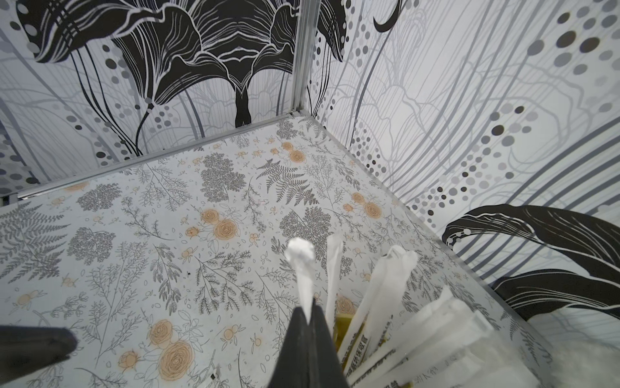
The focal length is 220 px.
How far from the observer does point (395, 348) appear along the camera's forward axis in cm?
17.3

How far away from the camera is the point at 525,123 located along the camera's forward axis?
31.8 cm

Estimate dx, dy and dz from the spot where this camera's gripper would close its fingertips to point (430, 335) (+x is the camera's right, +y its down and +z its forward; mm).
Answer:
(88, 44, 60)

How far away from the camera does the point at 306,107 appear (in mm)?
685

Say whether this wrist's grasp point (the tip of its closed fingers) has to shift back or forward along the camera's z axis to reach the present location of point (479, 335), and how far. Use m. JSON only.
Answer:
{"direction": "forward", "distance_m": 0.046}

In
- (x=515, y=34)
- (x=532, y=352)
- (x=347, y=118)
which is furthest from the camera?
(x=347, y=118)

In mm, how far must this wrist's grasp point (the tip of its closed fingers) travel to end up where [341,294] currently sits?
289

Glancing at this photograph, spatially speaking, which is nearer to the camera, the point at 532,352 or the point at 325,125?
the point at 532,352

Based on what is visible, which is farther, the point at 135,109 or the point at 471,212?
the point at 135,109

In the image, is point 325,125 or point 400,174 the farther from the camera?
point 325,125

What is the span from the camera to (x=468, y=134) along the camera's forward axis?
1.242 ft

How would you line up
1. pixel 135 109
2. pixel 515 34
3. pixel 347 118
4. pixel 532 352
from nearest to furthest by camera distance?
pixel 515 34
pixel 532 352
pixel 135 109
pixel 347 118

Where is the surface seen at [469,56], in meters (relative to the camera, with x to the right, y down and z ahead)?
(0.254, -0.201, 0.339)

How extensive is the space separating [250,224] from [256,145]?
0.693 feet

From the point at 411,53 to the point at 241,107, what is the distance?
16.70 inches

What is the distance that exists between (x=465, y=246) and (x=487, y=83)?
0.942ft

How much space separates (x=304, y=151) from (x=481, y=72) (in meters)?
0.360

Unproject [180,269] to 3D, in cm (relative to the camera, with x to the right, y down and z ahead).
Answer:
(-20.0, 11.0, 34.1)

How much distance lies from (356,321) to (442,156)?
0.365 m

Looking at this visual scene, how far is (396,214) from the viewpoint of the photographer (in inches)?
18.90

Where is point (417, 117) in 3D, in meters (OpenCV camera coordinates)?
(0.221, -0.142, 0.435)

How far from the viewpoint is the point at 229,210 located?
0.418 metres

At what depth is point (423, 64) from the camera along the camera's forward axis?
39.3 centimetres

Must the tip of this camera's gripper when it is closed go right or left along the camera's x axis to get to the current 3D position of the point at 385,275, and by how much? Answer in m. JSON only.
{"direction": "right", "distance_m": 0.061}

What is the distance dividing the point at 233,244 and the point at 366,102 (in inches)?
16.26

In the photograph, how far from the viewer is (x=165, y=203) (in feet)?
1.324

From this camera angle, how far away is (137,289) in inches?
12.45
